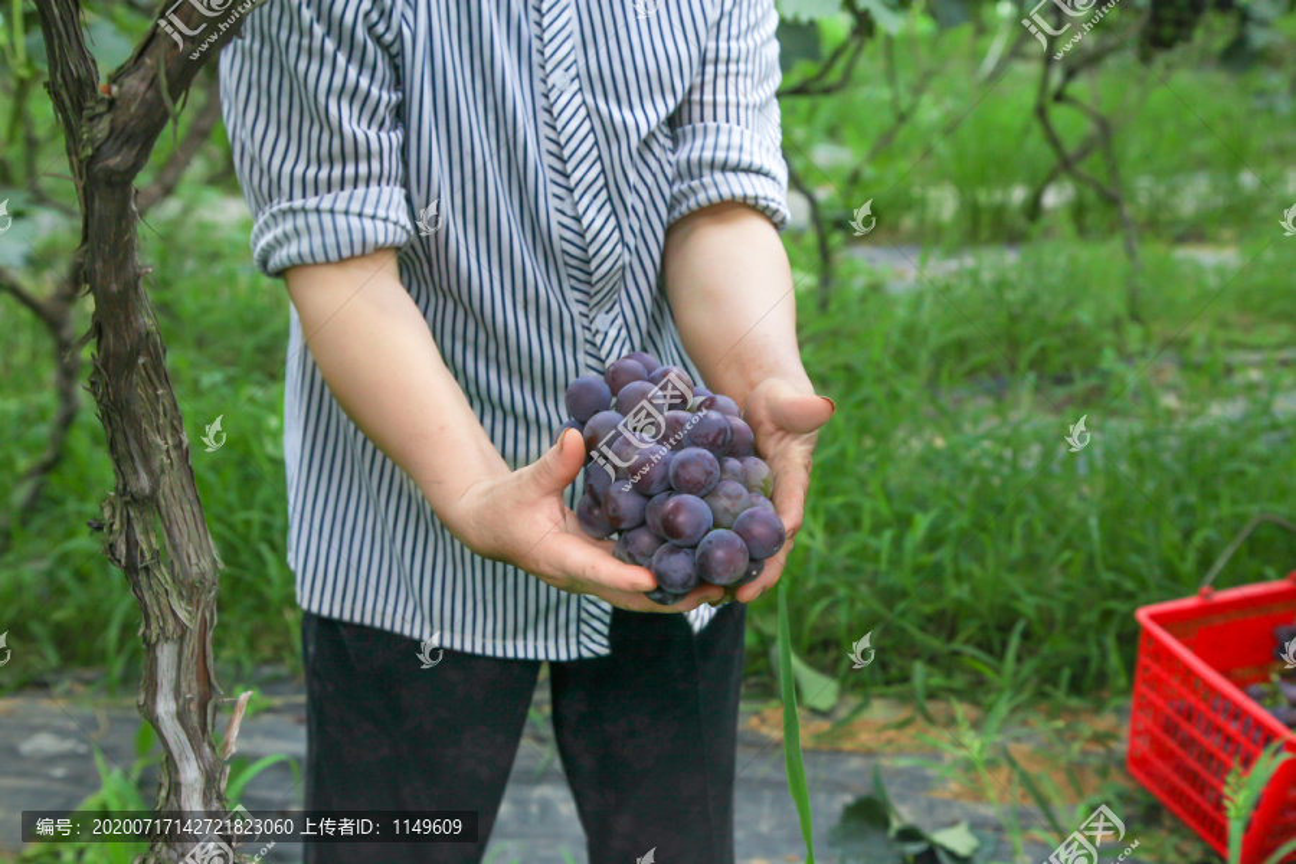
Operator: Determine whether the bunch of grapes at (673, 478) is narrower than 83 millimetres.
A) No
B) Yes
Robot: A
